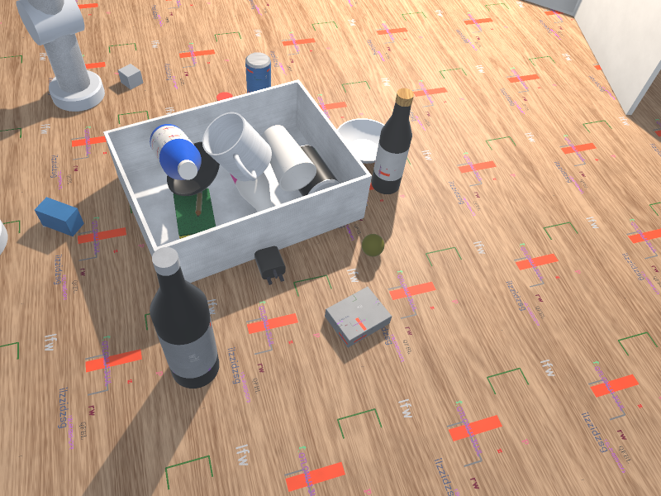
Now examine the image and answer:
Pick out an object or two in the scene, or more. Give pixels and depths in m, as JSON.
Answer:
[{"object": "ball", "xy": [373, 245], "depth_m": 1.026}, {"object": "block", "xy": [59, 217], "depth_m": 1.004}, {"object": "bottle", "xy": [393, 145], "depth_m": 1.048}, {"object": "cup", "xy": [288, 159], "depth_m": 1.012}]

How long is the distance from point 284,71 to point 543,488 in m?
1.046

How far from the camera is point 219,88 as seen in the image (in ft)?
4.320

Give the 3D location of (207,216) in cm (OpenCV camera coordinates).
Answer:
(-22.8, -5.9, 104.6)

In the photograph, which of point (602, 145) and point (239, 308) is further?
point (602, 145)

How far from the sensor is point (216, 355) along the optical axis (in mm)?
862

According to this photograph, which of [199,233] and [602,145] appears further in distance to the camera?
[602,145]

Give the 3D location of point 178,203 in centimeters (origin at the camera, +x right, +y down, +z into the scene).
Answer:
(-28.7, -8.3, 105.8)

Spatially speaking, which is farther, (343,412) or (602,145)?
(602,145)

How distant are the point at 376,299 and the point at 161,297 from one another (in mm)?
393

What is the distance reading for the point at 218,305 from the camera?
3.187 feet

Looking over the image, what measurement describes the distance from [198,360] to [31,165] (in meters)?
0.615

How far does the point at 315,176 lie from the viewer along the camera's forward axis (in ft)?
3.500

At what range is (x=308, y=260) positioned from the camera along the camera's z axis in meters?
1.041

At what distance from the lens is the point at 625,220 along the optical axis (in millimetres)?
1161

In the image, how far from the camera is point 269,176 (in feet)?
3.795

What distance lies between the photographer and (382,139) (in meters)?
1.055

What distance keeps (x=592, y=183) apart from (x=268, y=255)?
0.730 meters
